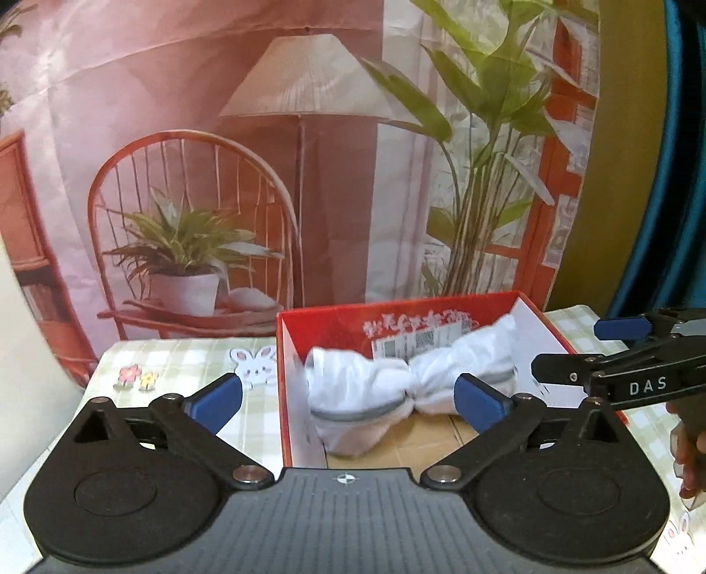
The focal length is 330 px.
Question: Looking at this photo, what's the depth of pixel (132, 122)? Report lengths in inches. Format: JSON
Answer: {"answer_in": 14}

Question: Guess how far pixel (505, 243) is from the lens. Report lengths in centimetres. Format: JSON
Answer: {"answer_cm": 52}

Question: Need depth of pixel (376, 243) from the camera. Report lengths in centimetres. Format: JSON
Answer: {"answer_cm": 52}

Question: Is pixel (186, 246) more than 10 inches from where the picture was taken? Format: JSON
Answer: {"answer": true}

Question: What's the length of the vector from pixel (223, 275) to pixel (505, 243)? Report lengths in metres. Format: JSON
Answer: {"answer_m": 0.49}

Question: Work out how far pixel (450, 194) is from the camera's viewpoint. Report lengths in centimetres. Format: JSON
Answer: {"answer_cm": 47}

